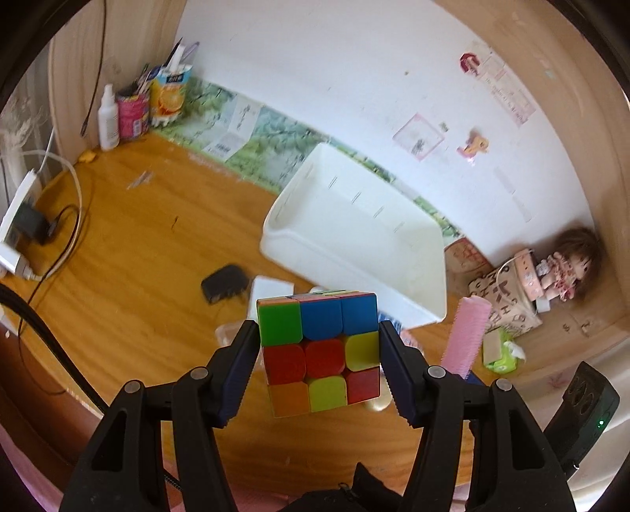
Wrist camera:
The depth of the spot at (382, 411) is 31.3 centimetres.
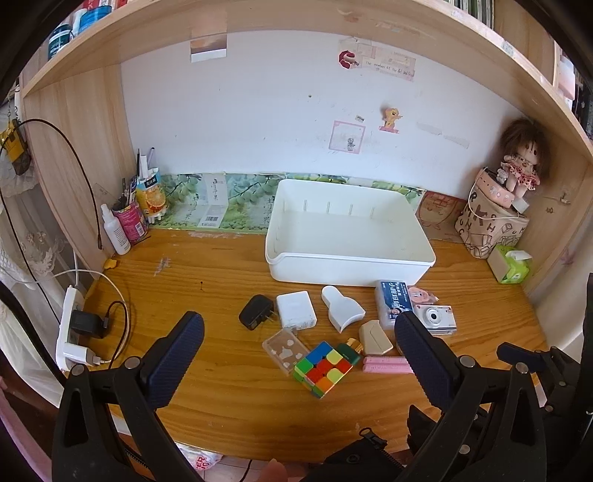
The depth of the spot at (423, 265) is 36.2 centimetres.
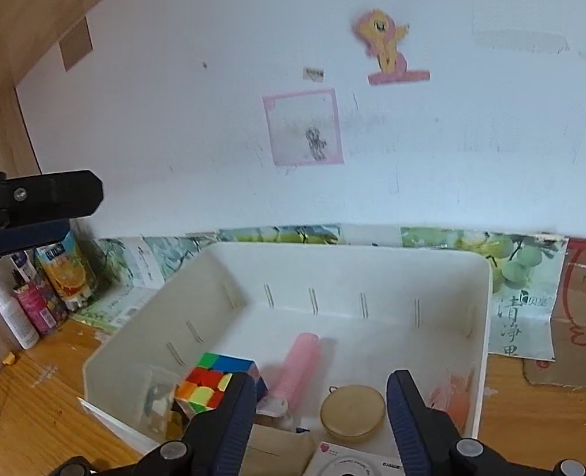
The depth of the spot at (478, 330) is 24.1 centimetres.
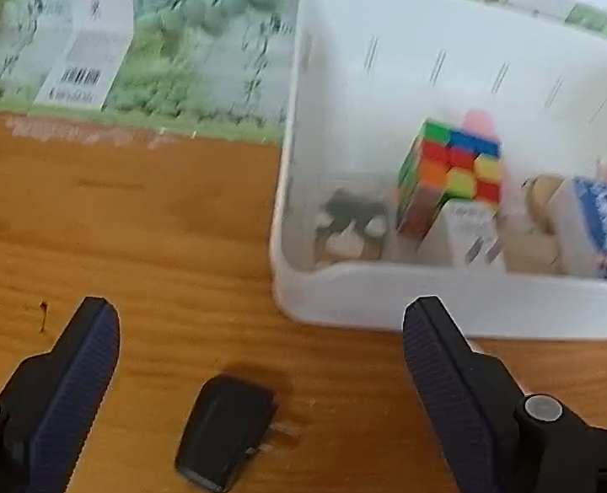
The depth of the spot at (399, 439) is 27.1 centimetres.
